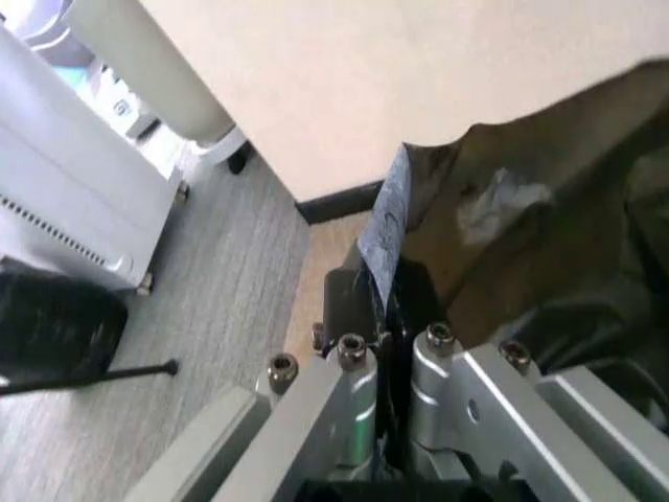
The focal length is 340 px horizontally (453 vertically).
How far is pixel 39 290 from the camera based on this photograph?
915 millimetres

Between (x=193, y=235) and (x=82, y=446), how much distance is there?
21.06 inches

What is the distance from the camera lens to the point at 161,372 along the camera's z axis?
32.08 inches

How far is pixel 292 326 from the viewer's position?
0.680 metres

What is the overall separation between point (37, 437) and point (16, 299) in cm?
46.5

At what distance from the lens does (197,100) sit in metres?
0.900

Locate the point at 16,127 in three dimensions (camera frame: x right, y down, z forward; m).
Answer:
(-0.757, -0.231, 0.805)

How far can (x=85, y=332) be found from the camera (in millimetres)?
984

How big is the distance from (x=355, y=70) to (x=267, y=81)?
0.146m

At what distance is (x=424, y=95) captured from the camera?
48.3cm

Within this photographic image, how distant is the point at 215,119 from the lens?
95.4 cm

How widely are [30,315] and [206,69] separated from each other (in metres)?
0.764

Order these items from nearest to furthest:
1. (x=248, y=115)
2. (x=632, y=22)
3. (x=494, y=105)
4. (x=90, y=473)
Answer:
(x=632, y=22), (x=494, y=105), (x=248, y=115), (x=90, y=473)

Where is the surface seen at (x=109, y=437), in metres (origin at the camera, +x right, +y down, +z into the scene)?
(-0.585, 0.360, 0.884)

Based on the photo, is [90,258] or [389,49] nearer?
[389,49]

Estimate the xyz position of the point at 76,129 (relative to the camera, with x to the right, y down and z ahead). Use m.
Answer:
(-0.687, -0.255, 0.903)

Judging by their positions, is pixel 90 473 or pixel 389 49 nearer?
pixel 389 49

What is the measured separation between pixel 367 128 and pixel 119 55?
662mm

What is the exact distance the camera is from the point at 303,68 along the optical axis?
500mm

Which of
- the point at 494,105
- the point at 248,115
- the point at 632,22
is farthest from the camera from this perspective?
the point at 248,115

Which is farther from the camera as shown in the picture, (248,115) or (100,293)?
(100,293)

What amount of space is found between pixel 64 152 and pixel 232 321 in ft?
1.886

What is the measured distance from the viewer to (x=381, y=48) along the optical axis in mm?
448
